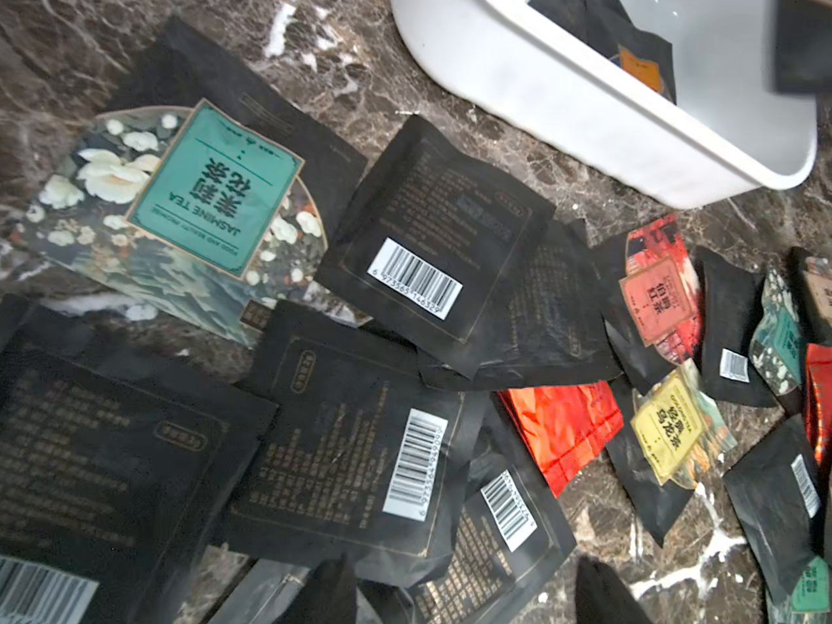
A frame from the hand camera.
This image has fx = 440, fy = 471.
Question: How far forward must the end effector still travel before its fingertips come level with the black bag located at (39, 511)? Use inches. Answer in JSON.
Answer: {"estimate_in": 1.0}

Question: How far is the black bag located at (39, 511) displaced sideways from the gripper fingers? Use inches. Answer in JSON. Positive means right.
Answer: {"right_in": -4.8}

